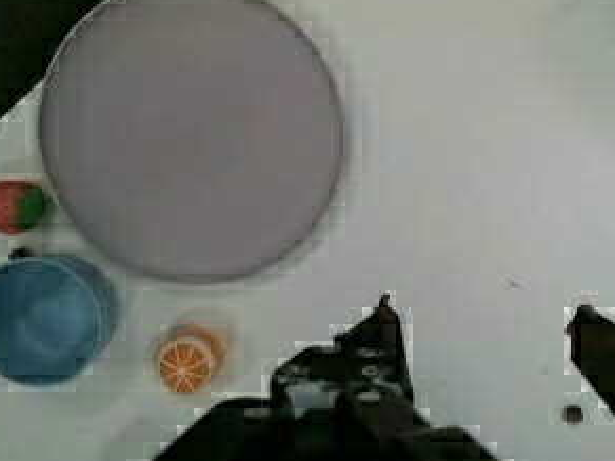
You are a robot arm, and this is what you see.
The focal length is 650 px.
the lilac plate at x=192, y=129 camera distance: 21.2 inches
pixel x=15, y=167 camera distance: 21.7 inches
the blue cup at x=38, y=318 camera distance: 21.4 inches
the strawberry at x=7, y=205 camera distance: 20.5 inches
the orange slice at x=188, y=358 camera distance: 20.3 inches
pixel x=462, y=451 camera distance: 3.4 inches
